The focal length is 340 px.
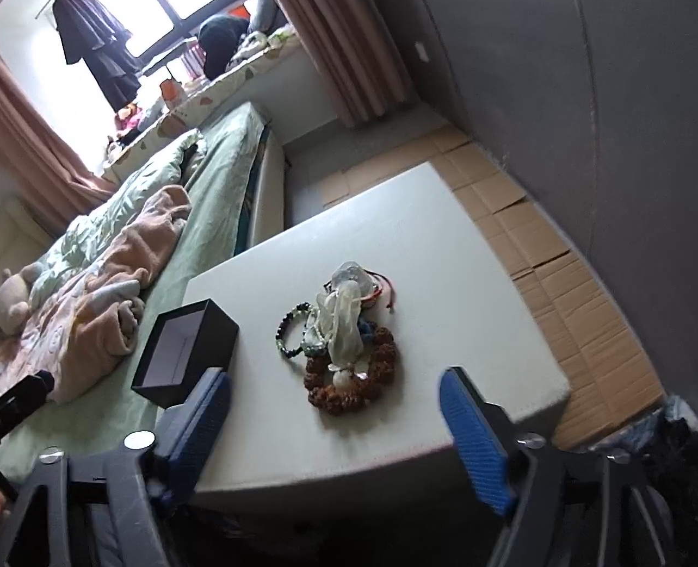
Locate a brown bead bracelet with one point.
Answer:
(354, 387)

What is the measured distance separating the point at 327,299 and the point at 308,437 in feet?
0.423

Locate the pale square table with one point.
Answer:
(409,237)

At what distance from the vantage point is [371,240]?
1.293ft

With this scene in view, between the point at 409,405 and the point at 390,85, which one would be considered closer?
the point at 409,405

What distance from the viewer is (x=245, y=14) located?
5.928 feet

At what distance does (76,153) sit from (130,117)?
0.718 meters

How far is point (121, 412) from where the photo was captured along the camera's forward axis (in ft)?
1.306

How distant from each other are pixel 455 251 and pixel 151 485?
0.315 m

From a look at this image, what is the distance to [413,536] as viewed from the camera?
467 mm

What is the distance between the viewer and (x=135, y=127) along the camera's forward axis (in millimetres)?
1921

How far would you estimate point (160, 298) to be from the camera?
21.73 inches

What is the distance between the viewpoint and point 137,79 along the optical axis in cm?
173.5

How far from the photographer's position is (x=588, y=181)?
547 mm

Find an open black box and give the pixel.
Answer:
[186, 351]

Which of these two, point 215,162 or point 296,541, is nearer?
point 296,541

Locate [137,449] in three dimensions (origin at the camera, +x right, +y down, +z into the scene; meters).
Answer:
(-0.053, 0.043, 0.065)

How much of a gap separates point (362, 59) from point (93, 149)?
1.906 meters

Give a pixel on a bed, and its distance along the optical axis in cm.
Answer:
(197, 194), 85.2 cm

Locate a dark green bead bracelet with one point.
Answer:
(292,330)

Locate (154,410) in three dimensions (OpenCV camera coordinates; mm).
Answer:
(-258, 170, 369)

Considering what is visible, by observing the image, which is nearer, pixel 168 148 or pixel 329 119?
pixel 168 148
